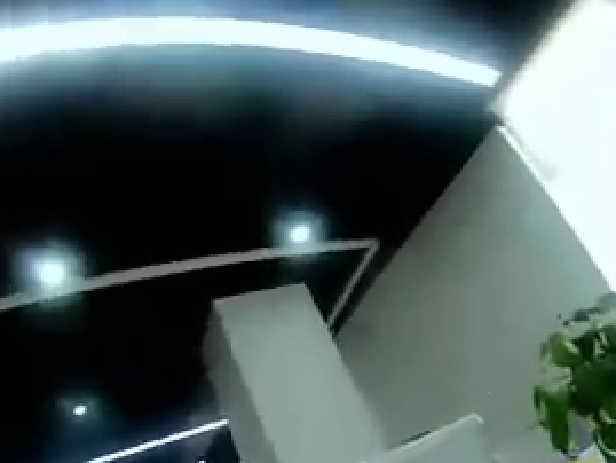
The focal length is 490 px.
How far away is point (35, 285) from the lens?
99.51 inches

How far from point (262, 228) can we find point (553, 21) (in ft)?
7.664

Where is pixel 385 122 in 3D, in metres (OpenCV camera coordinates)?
(0.466, -0.706, 3.017)

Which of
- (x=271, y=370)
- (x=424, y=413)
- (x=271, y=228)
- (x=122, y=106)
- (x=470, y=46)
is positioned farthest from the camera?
(x=424, y=413)

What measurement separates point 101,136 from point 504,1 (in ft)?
7.608

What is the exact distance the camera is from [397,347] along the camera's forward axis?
400.2cm

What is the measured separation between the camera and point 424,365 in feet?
12.118

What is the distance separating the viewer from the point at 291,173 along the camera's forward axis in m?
3.083

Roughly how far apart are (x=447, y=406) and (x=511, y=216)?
158.8 centimetres

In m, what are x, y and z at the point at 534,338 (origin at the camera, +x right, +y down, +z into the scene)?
(1.424, 0.630, 2.752)

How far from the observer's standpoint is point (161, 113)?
7.910 feet

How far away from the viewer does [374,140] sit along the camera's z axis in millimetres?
3115

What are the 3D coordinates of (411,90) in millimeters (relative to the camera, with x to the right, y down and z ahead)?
(592, -894, 2875)

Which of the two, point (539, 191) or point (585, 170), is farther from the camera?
point (539, 191)

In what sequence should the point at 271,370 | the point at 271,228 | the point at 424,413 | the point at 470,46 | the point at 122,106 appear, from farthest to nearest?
the point at 424,413, the point at 271,228, the point at 271,370, the point at 470,46, the point at 122,106

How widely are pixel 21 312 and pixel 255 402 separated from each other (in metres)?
1.779

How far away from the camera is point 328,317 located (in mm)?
4596

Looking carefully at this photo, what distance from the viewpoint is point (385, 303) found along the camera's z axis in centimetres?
413.6

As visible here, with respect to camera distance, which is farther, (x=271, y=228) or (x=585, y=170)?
(x=271, y=228)

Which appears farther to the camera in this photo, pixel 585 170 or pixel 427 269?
pixel 427 269

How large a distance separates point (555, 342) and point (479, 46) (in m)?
2.378

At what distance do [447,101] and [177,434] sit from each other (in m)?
4.224

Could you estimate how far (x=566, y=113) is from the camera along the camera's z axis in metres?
2.547
